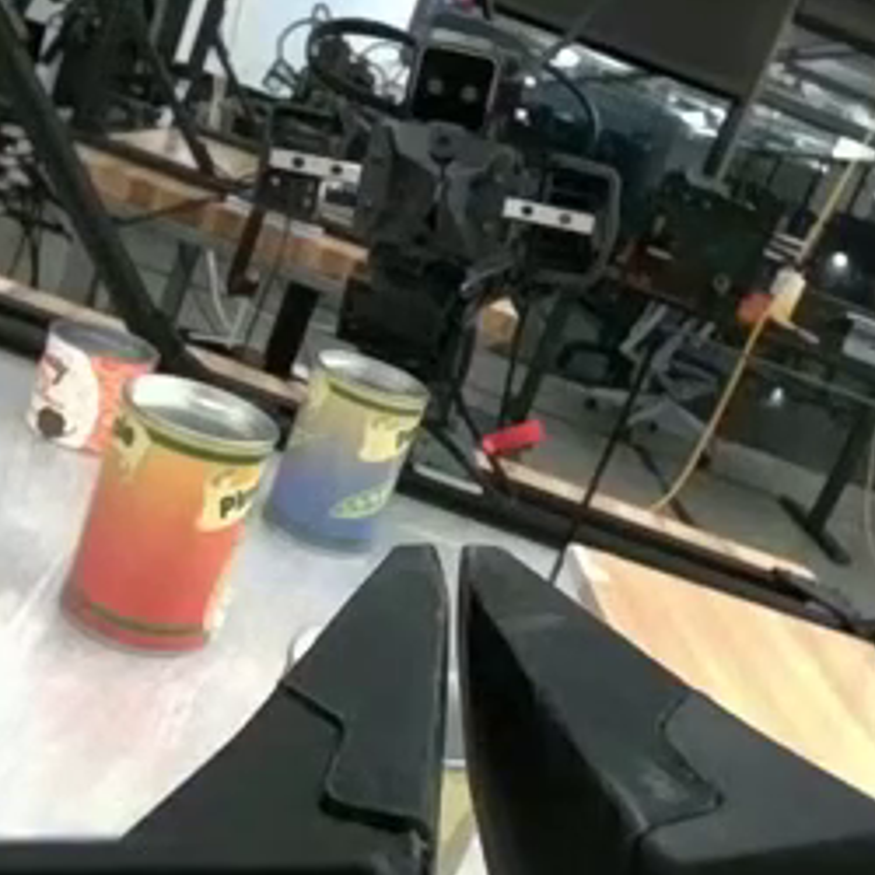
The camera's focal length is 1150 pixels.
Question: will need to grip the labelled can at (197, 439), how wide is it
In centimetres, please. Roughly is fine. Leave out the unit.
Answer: 6

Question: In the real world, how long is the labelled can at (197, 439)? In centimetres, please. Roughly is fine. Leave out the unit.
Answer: 11

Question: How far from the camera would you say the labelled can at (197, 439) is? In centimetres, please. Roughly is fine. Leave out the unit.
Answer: 44

